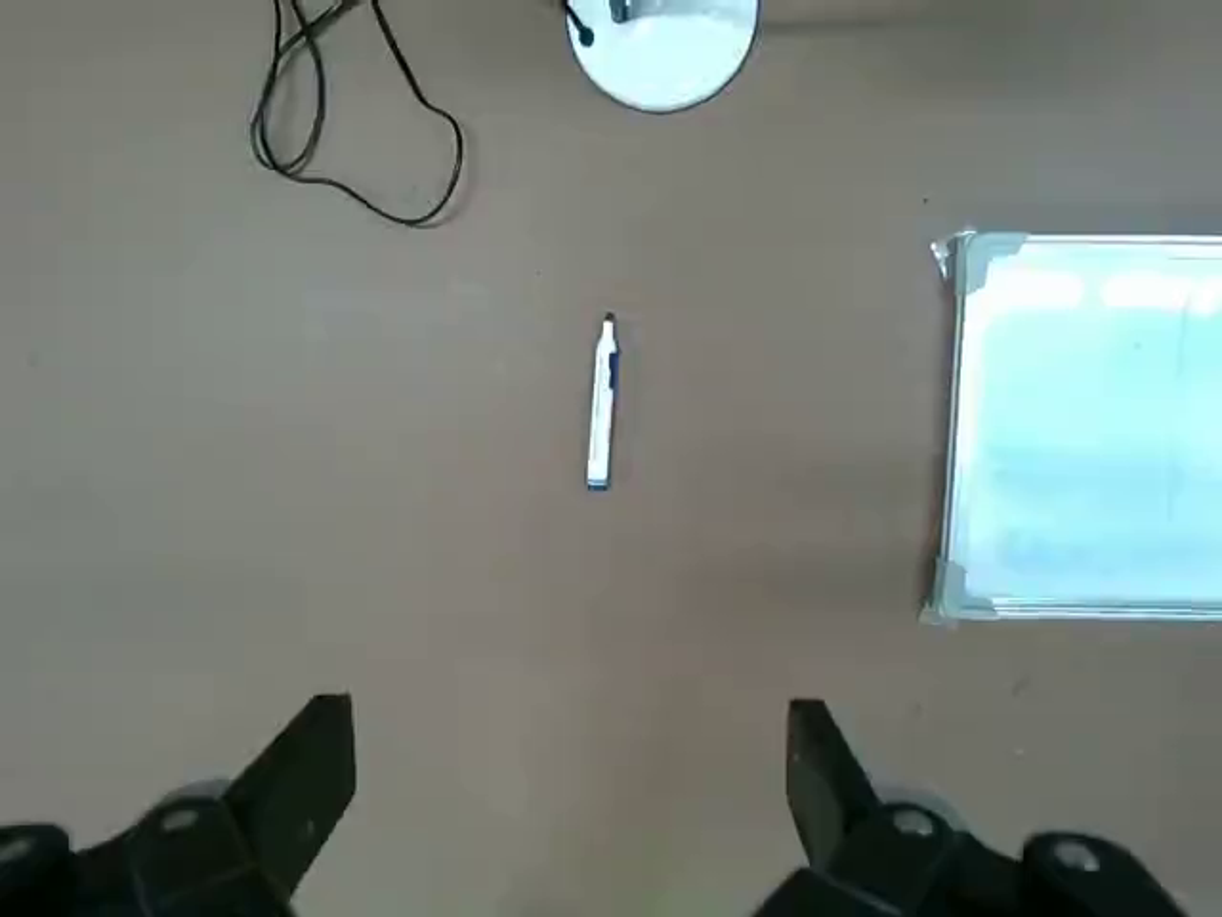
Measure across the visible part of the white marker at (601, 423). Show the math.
Real size ≈ 13.4 cm
Edges: (597, 488), (610, 314)
Size in pixels = √((610 - 597)² + (488 - 314)²) = 174 px
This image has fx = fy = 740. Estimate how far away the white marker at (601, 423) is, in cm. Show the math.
Depth = focal length × real size / size in pixels = 740 × 13.4 / 174 = 57.0 cm
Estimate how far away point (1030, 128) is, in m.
0.548
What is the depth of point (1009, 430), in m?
0.565
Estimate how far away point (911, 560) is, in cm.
58.9
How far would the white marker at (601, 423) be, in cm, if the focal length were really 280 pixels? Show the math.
Depth = focal length × real size / size in pixels = 280 × 13.4 / 174 = 21.6 cm
